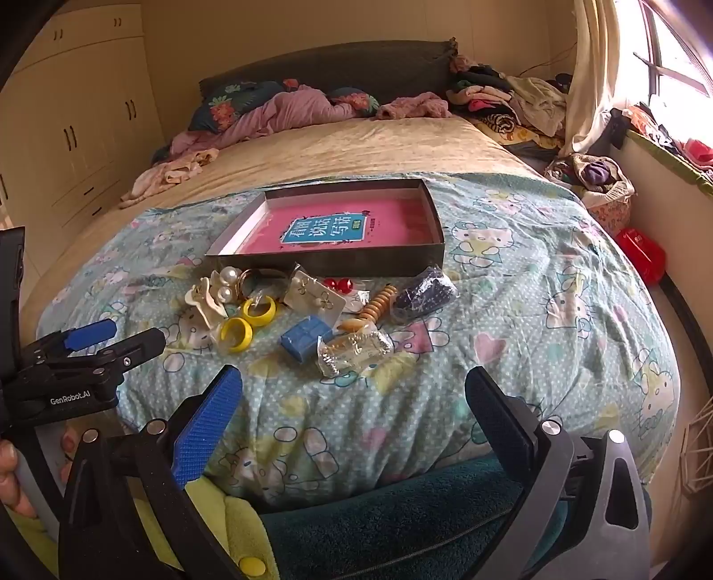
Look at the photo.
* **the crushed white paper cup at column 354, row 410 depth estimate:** not in view
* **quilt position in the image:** column 512, row 285
